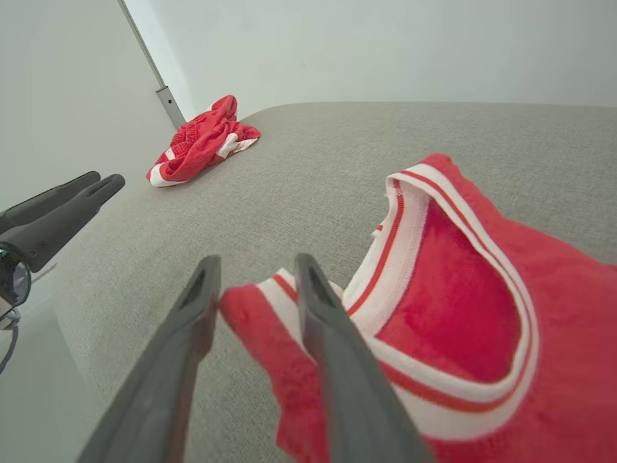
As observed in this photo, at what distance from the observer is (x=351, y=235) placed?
0.24 m

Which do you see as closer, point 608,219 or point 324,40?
point 608,219

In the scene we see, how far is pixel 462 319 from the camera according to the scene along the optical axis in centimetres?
15.7

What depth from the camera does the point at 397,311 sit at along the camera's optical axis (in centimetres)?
17.0

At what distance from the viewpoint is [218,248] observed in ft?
0.92

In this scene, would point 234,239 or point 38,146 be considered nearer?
point 234,239

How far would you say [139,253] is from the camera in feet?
1.07

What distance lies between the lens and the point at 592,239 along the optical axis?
185 mm

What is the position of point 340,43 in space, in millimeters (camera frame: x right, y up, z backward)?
(59, 361, -640)

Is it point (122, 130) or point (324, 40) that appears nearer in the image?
point (324, 40)

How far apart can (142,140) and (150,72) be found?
0.699ft

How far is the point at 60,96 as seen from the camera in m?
0.82

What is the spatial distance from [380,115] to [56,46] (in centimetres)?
92.5

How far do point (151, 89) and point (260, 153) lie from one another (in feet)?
2.70

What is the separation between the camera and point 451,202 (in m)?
0.18

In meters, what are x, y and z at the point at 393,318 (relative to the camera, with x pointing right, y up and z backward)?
(0.044, -0.046, -0.169)

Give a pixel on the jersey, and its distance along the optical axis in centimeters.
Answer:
[461, 321], 15.7 centimeters

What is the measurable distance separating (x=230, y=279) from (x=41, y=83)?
37.45 inches
